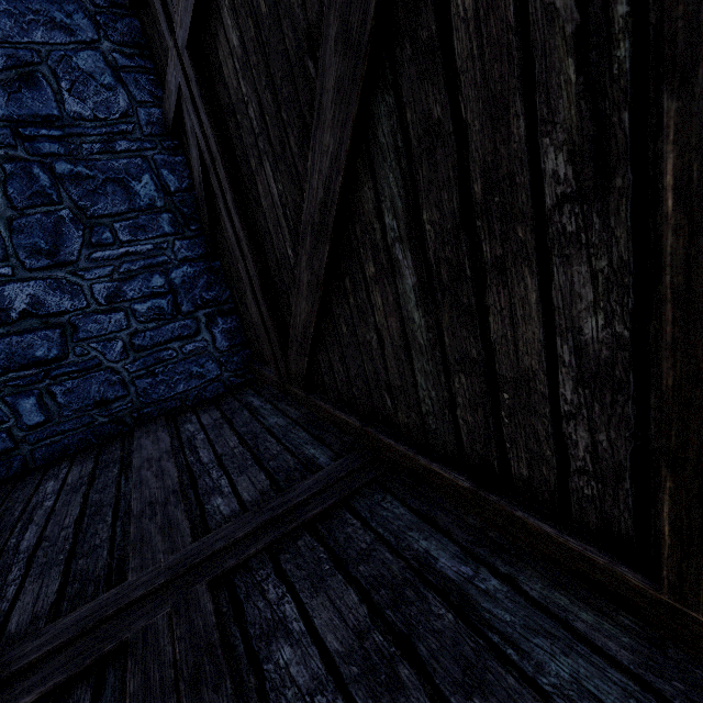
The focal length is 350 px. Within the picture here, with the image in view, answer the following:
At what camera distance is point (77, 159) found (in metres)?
3.49

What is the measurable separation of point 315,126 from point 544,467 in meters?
1.66

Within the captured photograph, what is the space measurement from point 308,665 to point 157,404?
3.60 m

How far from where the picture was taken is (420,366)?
5.35 feet

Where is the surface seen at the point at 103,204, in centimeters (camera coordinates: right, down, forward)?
(-257, -152, 364)

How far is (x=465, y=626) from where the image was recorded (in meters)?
1.24

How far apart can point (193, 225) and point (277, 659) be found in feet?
13.5

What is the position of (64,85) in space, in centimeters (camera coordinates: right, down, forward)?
(-276, -256, 338)

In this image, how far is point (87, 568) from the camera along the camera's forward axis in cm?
197

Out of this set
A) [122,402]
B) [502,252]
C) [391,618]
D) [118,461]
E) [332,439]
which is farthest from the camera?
[122,402]

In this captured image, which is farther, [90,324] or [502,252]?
[90,324]

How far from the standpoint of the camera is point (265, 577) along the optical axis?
1649mm

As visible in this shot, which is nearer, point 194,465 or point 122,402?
point 194,465

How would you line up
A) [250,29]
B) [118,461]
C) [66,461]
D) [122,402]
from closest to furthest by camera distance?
[250,29], [118,461], [66,461], [122,402]

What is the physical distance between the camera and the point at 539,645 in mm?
1140

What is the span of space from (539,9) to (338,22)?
74 cm

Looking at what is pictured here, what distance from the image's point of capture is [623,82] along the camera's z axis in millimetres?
724

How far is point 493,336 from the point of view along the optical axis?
122cm

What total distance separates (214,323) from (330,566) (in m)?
3.42

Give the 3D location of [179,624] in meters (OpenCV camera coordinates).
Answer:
(-0.73, 1.15, 1.48)

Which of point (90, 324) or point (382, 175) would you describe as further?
point (90, 324)

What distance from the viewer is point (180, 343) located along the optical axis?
417 centimetres

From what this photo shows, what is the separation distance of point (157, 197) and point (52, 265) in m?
1.25
